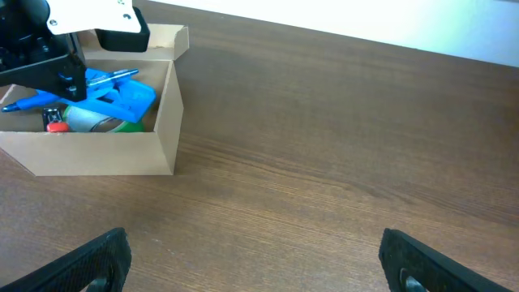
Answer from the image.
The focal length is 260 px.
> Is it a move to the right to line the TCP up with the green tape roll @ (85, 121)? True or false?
False
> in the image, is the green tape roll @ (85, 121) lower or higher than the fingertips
Higher
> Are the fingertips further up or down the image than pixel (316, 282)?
Up
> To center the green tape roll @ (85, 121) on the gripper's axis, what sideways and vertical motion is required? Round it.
Left 23 centimeters, then down 5 centimeters
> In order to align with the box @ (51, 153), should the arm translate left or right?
Left
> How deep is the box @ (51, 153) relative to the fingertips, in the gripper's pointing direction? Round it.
22 centimeters
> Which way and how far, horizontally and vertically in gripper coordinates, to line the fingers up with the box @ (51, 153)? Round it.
Left 26 centimeters, then down 7 centimeters
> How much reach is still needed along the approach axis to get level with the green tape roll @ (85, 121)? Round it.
26 centimeters
